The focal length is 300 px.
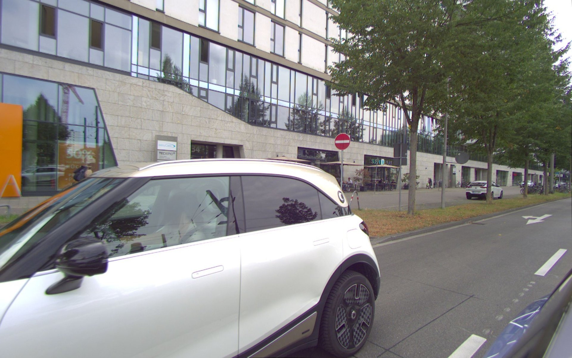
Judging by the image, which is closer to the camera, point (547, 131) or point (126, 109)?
point (126, 109)

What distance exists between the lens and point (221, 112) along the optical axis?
66.9 feet

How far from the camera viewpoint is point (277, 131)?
77.6ft

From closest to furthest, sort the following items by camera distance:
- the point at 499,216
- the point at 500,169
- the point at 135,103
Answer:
the point at 499,216, the point at 135,103, the point at 500,169

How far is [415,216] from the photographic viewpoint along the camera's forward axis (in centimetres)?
1086

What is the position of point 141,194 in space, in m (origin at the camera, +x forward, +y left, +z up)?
(1.56, 0.74, -0.10)

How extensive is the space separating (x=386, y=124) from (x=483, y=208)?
72.2ft

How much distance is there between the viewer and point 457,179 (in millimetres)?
46153

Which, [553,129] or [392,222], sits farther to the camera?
[553,129]

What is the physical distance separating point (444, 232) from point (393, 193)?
1915cm

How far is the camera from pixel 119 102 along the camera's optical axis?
16359 mm

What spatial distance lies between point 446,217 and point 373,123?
77.3 ft

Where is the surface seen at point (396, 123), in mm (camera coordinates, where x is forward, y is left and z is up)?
(35938, -13904, 6100)

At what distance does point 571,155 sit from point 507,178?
93.3 ft

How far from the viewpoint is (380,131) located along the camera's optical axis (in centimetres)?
3606

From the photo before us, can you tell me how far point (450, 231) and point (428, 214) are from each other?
292cm

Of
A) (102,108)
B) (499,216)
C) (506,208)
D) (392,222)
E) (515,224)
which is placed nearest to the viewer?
(392,222)

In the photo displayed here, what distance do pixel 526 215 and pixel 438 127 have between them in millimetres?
8708

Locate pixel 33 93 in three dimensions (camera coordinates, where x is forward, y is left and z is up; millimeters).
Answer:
(13969, 11728, 3705)

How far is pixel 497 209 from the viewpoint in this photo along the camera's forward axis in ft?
45.9

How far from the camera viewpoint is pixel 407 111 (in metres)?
11.4

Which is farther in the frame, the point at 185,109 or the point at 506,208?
the point at 185,109

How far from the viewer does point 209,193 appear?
2.17 metres
